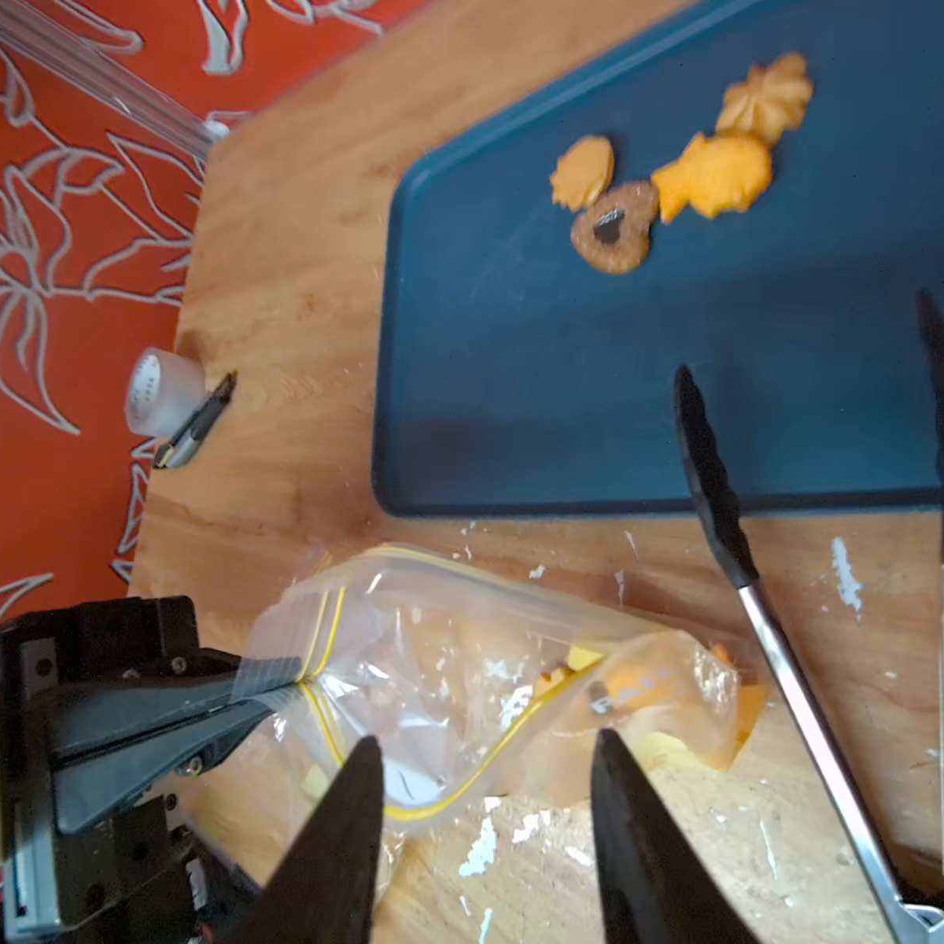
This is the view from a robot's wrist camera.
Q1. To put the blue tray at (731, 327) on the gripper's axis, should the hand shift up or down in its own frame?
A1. Up.

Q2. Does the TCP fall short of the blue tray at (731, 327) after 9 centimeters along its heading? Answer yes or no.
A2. Yes.

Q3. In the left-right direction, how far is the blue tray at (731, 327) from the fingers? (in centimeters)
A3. 12.2 centimeters to the right.

